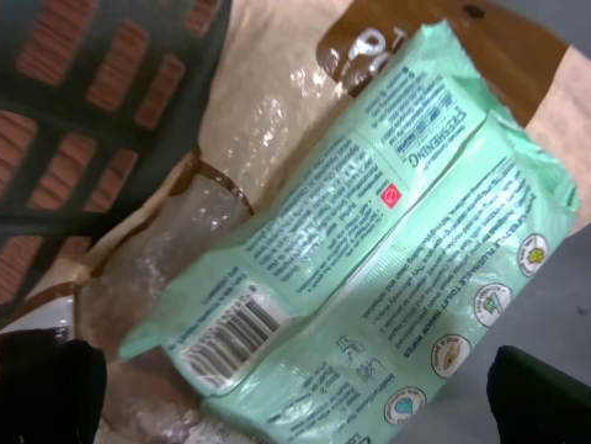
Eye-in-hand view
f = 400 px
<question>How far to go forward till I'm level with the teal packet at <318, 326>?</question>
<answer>1.1 centimetres</answer>
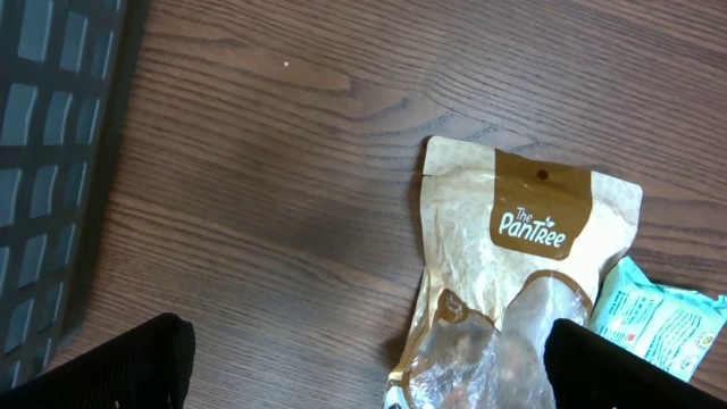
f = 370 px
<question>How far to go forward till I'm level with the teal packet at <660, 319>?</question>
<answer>11.2 centimetres</answer>
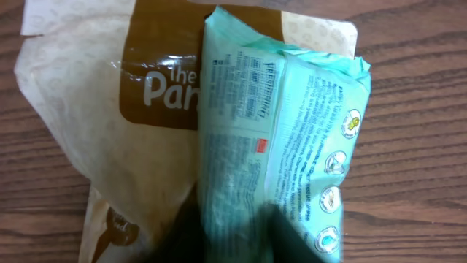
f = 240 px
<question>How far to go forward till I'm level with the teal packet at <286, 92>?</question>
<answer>0.7 centimetres</answer>
